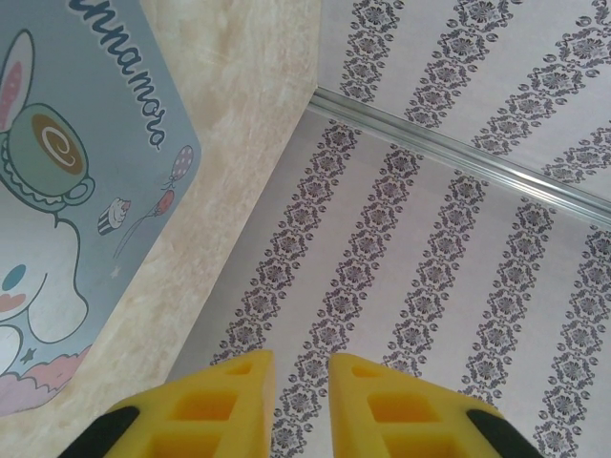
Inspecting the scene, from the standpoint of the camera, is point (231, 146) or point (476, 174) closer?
point (231, 146)

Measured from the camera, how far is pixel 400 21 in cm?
53.5

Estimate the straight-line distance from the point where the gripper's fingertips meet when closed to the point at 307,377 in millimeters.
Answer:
587

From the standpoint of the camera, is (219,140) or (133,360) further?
(133,360)

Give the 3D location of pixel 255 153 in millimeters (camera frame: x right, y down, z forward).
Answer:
(-60, -109, 517)

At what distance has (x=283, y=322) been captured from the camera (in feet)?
2.177

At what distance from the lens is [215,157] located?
0.394m

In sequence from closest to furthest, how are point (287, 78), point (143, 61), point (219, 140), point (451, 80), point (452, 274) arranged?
point (143, 61) < point (219, 140) < point (287, 78) < point (451, 80) < point (452, 274)

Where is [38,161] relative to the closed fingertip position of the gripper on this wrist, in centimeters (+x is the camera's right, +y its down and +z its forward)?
(-6.9, -5.3, 0.3)

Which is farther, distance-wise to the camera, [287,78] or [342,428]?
[287,78]

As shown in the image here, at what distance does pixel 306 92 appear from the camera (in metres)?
0.639

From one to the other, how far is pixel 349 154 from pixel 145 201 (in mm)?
631

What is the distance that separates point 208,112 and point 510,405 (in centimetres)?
65.9

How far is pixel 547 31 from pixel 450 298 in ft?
1.401

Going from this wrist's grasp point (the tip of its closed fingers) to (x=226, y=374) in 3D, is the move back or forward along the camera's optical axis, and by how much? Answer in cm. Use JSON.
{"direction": "back", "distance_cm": 1.7}

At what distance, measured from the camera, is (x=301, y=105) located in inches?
25.25

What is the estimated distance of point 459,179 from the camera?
730 millimetres

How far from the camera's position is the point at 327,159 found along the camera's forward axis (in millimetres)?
743

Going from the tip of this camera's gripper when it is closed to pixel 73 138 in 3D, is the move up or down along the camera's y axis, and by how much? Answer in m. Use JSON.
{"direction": "up", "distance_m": 0.060}

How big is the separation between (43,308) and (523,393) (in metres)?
0.732

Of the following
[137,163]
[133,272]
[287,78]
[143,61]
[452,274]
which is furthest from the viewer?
[452,274]

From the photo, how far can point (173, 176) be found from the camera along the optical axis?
0.167m

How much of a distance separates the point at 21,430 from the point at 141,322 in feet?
0.450

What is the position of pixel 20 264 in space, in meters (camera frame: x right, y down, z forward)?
(-0.080, 0.009, 0.106)

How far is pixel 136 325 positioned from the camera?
0.382 metres

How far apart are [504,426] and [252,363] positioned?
49mm

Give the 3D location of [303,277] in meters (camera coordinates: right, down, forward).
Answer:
(0.007, 0.082, 0.685)
